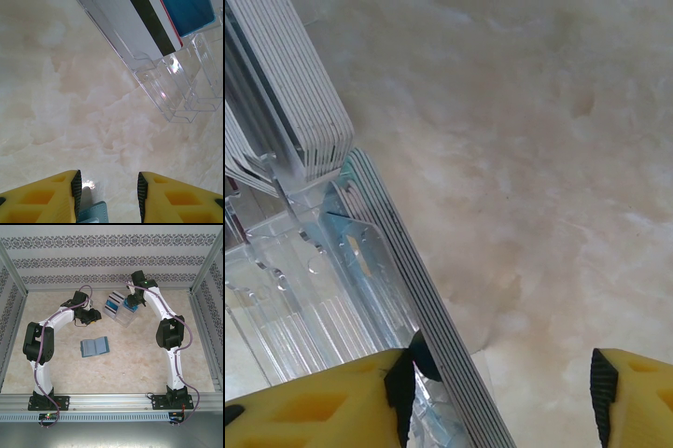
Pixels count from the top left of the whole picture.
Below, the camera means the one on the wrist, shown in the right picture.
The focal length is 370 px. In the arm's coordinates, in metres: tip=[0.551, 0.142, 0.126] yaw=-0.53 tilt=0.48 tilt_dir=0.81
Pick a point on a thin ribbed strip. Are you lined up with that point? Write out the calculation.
Thin ribbed strip: at (422, 303)
Where the gripper would land: (478, 295)
Error right in the image: about -0.020 m
Error up in the image: about 0.017 m, after correcting for the viewing angle (in raw pixels, the point is below the landing spot)
Image right, in the arm's axes = (cos(yaw), sin(yaw)) = (cos(-0.53), sin(-0.53)) = (0.863, -0.506)
Image up, in the arm's axes = (-sin(yaw), cos(yaw)) = (0.506, 0.863)
Move = error right * image right + error up * image up = -0.020 * (0.863, -0.506) + 0.017 * (0.506, 0.863) = (-0.009, 0.025) m
Target = tip + move = (0.551, 0.142) + (-0.009, 0.025) = (0.542, 0.167) m
Distance to move = sqrt((-0.009)^2 + 0.025^2) = 0.027 m
Lined up (within 0.02 m)? 0.027 >= 0.02, so no
